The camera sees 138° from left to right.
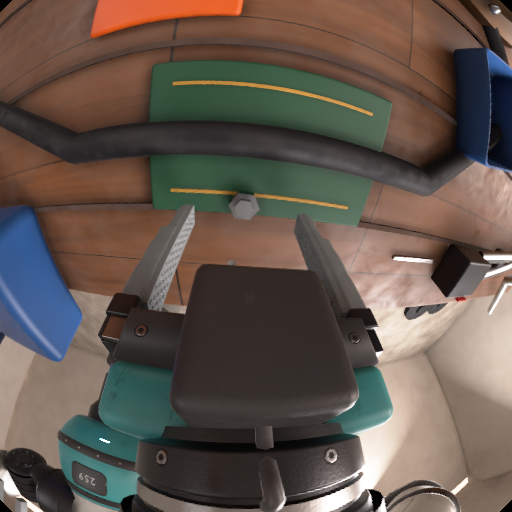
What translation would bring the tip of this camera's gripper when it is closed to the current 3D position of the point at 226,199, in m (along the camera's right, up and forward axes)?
(-0.017, 0.018, 0.010)

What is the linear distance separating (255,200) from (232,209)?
0.067 ft

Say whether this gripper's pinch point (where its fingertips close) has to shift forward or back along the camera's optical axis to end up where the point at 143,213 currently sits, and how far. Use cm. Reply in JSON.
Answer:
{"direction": "forward", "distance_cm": 2.0}

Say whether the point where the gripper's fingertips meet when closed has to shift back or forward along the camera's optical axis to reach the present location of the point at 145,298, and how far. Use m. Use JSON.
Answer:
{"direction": "back", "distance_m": 0.088}

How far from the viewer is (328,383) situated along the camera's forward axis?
0.094 feet

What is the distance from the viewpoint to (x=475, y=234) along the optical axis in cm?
21.6

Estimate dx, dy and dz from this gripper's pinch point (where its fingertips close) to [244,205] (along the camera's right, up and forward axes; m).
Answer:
(-0.001, 0.010, 0.002)

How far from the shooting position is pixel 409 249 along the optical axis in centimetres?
22.7

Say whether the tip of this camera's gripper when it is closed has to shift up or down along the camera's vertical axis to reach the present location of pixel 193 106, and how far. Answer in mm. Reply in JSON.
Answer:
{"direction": "up", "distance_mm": 82}

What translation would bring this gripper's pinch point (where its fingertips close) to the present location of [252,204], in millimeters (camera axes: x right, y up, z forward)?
(5, 12, 6)

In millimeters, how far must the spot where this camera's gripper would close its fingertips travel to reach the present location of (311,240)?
59

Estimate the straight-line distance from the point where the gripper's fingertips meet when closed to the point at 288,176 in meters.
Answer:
0.050

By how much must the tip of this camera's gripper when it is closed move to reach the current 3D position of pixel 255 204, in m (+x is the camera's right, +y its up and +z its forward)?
(0.008, 0.012, 0.006)

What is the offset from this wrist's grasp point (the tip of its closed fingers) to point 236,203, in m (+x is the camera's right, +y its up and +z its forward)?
(-0.008, 0.013, 0.004)

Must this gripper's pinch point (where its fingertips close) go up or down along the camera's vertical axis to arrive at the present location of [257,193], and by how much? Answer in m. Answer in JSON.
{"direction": "up", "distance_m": 0.022}

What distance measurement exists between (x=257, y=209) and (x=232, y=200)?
2.2 centimetres

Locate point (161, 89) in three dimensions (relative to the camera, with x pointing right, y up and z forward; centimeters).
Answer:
(-7.2, 12.6, 11.5)

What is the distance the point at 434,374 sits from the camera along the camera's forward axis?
2.128 meters

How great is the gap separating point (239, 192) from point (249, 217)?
0.077 ft

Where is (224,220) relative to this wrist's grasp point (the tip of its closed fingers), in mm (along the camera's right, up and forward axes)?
(-21, 3, 31)
